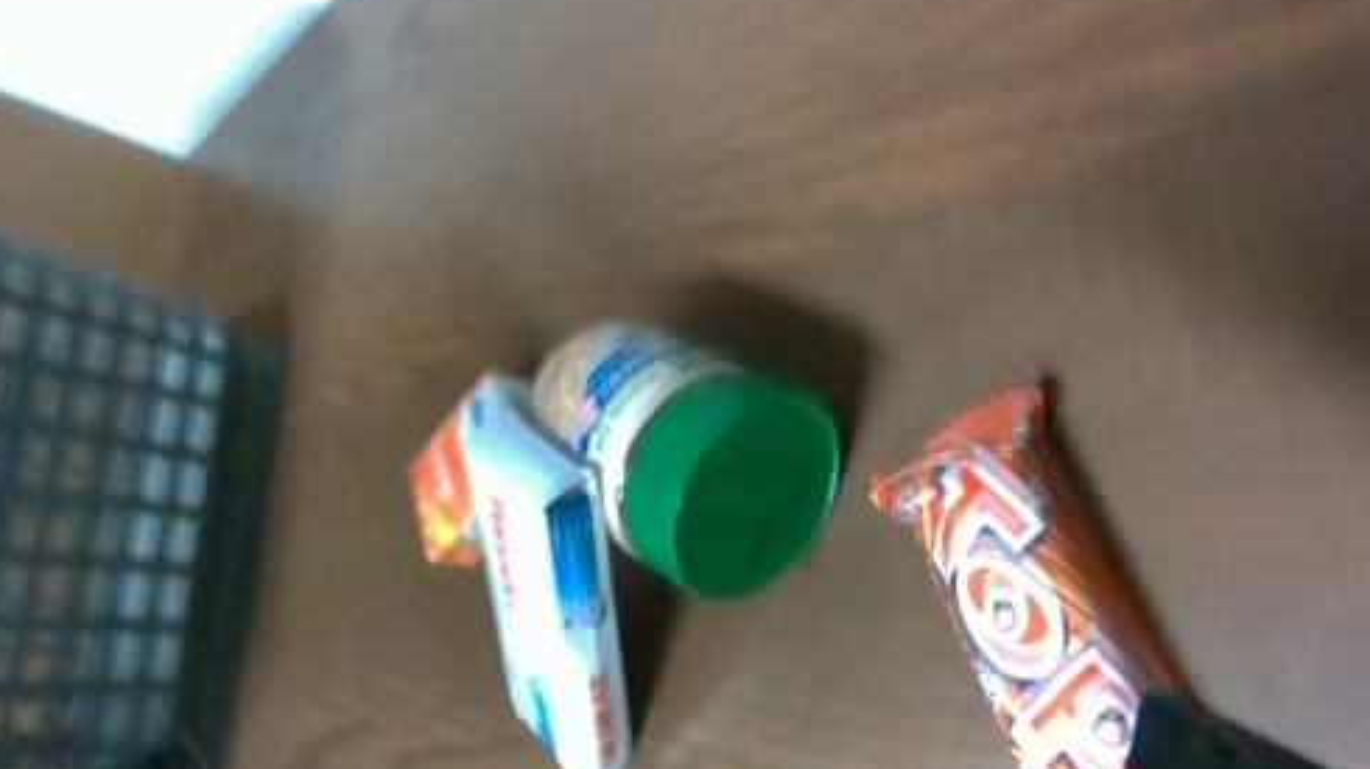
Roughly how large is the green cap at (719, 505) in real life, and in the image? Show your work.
True size: about 6.3 cm
Opposite edges: (686, 589), (769, 382)
Size in the image = sqrt((769 - 686)^2 + (589 - 382)^2) = 223 px
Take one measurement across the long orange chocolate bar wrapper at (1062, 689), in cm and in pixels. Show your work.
True size: about 4.0 cm
Opposite edges: (999, 720), (1157, 643)
Size in the image = sqrt((1157 - 999)^2 + (720 - 643)^2) = 176 px
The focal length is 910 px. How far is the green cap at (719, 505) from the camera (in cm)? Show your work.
Depth = focal length * true size / size in the image = 910 * 6.3 / 223 = 25.7 cm
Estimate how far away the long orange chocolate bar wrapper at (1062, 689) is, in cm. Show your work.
Depth = focal length * true size / size in the image = 910 * 4.0 / 176 = 20.7 cm
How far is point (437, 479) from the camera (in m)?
0.397
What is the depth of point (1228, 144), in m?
0.215
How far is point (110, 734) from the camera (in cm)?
53.4
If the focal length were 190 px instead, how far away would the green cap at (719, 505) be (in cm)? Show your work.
Depth = focal length * true size / size in the image = 190 * 6.3 / 223 = 5.4 cm
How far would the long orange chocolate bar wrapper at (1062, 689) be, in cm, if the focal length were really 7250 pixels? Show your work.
Depth = focal length * true size / size in the image = 7250 * 4.0 / 176 = 164.8 cm
